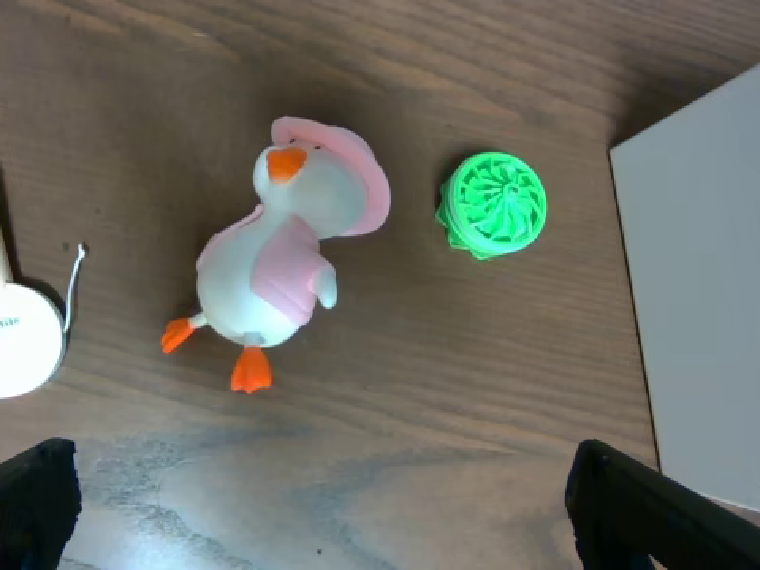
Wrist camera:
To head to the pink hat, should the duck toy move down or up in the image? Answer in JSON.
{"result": "up"}
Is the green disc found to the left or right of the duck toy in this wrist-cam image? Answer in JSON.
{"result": "right"}
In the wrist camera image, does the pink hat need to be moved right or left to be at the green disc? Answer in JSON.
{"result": "right"}
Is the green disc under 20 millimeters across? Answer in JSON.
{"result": false}
